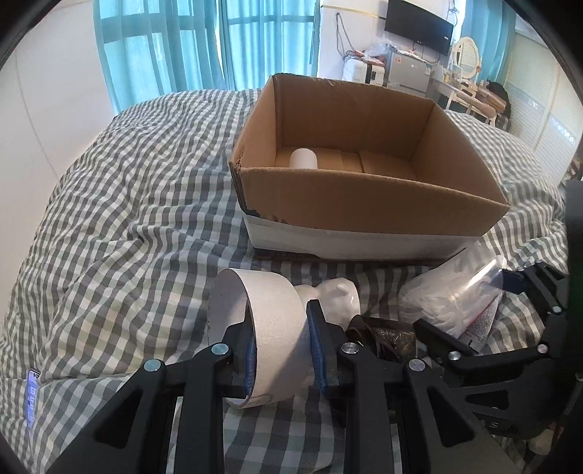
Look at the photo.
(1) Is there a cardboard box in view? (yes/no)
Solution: yes
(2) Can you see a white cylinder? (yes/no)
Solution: yes
